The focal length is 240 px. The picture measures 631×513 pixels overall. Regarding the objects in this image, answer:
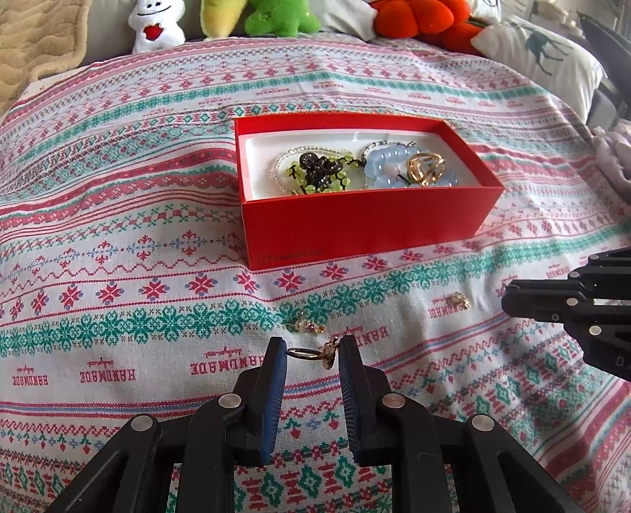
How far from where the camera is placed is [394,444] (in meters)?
0.06

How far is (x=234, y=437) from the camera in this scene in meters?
0.07

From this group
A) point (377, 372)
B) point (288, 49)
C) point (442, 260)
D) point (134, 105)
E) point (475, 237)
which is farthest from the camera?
point (288, 49)

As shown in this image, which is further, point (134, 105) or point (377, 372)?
point (134, 105)

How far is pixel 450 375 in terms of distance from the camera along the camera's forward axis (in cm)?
14.5

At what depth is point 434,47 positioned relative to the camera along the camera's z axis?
61.2cm

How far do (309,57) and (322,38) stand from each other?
0.981 ft

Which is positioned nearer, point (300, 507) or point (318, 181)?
point (300, 507)

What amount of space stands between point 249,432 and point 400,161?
0.19 metres

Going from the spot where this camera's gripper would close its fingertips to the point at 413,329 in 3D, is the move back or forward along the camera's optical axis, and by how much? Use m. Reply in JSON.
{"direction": "forward", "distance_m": 0.029}

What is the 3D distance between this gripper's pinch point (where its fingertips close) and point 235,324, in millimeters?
46

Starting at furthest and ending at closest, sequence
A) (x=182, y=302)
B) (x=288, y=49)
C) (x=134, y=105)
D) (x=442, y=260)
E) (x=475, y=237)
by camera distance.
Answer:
(x=288, y=49)
(x=134, y=105)
(x=475, y=237)
(x=442, y=260)
(x=182, y=302)

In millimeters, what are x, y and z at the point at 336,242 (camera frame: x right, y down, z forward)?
(13, -14, 173)

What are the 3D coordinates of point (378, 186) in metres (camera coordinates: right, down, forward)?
(0.039, -0.049, 0.172)

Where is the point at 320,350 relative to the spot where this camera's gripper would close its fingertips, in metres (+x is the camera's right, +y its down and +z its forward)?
(0.003, 0.012, 0.020)

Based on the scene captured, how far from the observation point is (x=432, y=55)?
0.41 metres

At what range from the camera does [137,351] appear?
4.98 inches

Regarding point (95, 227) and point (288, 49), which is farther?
point (288, 49)

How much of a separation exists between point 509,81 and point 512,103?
5.2 cm

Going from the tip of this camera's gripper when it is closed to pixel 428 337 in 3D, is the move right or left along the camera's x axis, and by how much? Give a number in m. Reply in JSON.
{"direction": "right", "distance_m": 0.067}

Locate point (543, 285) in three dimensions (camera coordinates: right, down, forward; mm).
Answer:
(138, 13, 133)

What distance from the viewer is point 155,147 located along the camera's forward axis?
0.22 m

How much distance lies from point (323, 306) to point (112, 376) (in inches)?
5.06

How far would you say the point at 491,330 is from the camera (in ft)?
0.54

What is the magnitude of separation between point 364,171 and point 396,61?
1.205 ft

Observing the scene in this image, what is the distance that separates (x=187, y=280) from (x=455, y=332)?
0.17 meters

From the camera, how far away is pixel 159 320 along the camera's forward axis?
0.14 metres
